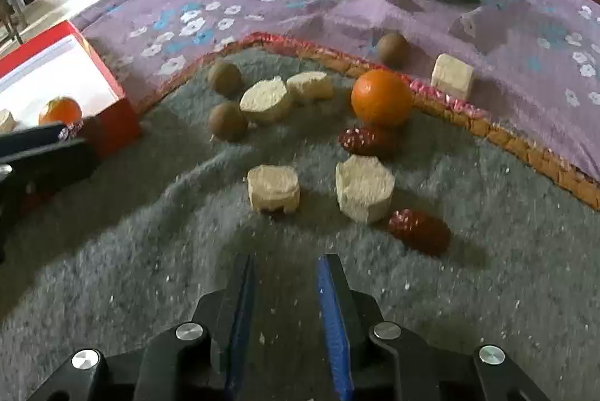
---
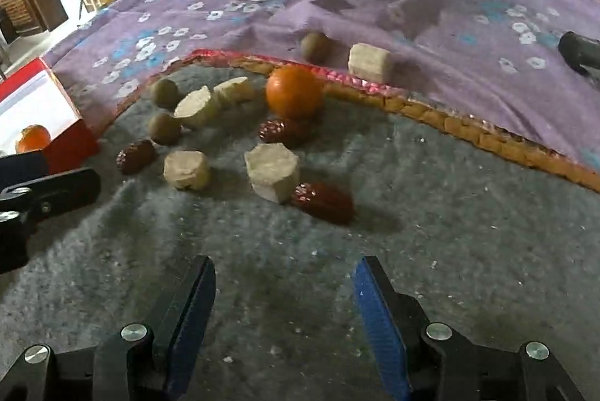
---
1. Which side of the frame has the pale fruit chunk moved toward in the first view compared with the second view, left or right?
Right.
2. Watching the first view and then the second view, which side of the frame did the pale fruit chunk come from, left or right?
Right.
